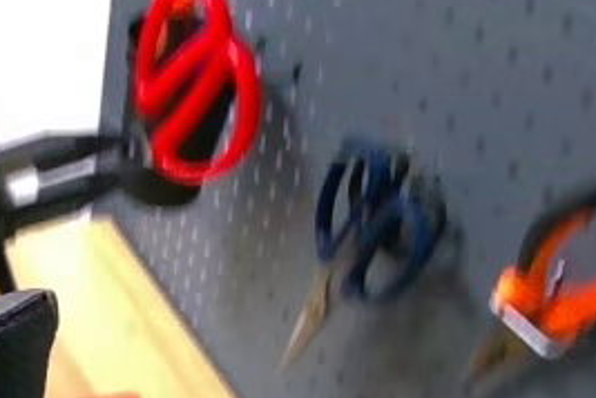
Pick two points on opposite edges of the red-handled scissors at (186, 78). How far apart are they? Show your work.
Actual span ≈ 7.5 cm
Endpoints: (135, 95), (254, 56)
Span in pixels = sqrt((254 - 135)^2 + (95 - 56)^2) = 125 px
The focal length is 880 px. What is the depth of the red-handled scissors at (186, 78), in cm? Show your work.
Distance from the camera = focal length * actual span / span in pixels = 880 * 7.5 / 125 = 52.8 cm
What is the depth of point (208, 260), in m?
0.755
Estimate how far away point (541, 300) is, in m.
0.375
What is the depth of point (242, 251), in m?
0.702
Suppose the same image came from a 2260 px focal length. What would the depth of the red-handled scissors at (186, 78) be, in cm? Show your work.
Distance from the camera = focal length * actual span / span in pixels = 2260 * 7.5 / 125 = 135.6 cm
